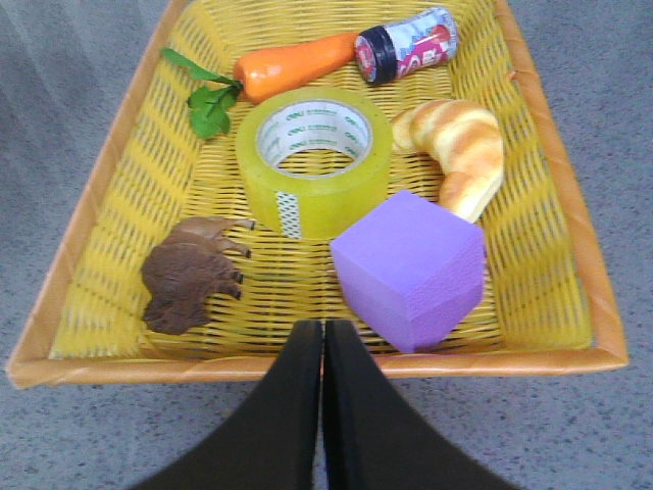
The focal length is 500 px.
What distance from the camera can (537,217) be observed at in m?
0.304

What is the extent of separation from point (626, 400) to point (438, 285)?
0.136m

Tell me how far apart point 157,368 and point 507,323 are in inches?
7.69

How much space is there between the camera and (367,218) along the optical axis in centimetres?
29.0

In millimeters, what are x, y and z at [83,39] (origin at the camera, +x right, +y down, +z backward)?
(-247, -199, -522)

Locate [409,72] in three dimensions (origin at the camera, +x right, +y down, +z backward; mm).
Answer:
(77, -142, -448)

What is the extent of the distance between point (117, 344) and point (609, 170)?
1.215 feet

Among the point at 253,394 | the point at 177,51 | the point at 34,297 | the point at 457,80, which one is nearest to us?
the point at 253,394

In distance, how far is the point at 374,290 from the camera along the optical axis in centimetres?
26.5

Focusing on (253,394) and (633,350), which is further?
(633,350)

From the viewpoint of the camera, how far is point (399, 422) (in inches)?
2.74

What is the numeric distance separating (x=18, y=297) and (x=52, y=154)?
13.8 cm

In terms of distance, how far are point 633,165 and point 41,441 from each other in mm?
449

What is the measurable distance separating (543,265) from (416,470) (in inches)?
10.07

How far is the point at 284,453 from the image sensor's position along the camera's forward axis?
61mm

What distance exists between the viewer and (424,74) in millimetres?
460

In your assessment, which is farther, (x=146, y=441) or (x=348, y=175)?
(x=348, y=175)

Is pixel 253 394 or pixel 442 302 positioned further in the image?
pixel 442 302

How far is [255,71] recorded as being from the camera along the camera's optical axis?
1.367 feet

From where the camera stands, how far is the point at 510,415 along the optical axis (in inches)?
11.10

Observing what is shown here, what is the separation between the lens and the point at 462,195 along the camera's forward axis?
328 mm

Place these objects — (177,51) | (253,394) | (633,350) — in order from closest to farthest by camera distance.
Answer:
(253,394) → (633,350) → (177,51)

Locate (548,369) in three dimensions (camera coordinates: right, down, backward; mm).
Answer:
(99, 60, -223)
